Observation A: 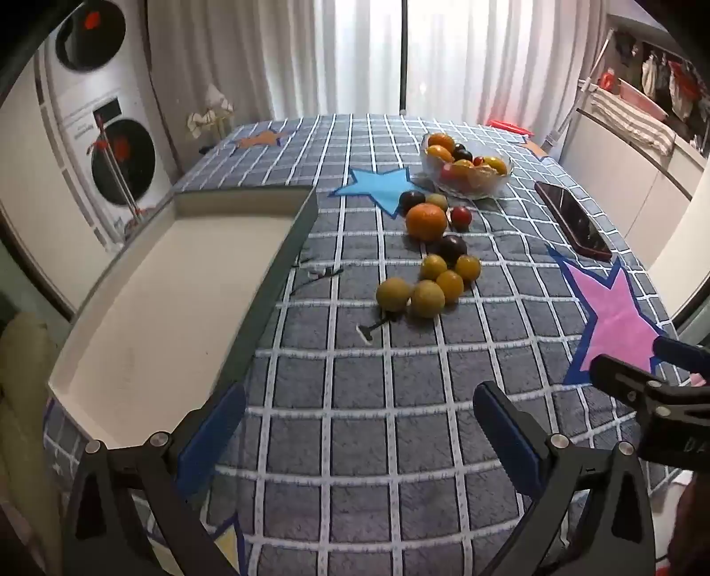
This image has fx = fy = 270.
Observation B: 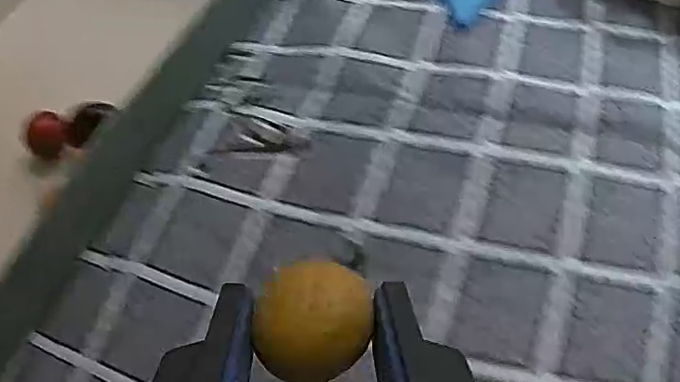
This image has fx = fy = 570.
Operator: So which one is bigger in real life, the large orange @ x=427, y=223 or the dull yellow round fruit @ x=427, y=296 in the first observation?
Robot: the large orange
